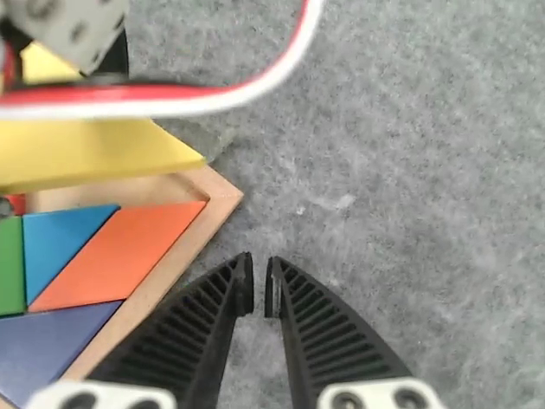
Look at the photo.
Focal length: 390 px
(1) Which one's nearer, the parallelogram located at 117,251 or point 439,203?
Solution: The parallelogram located at 117,251.
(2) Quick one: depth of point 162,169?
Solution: 13.7 cm.
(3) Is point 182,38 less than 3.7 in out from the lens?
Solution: No.
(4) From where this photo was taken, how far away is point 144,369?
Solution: 8.2 cm.
